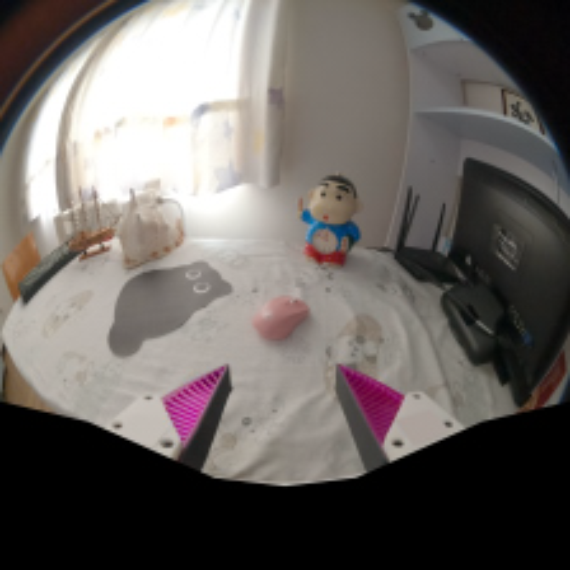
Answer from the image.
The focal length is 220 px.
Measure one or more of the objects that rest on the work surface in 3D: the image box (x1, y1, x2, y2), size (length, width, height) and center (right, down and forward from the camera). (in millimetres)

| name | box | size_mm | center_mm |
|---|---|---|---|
| pink computer mouse | [252, 295, 308, 341] | [88, 58, 32] | [-7, 57, 376] |

